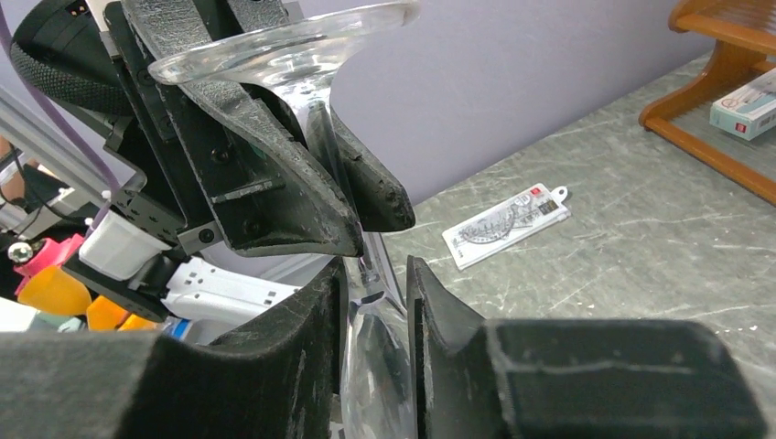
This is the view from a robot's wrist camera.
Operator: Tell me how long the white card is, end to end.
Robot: 19.2cm.
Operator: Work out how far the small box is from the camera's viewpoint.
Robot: 49.5cm.
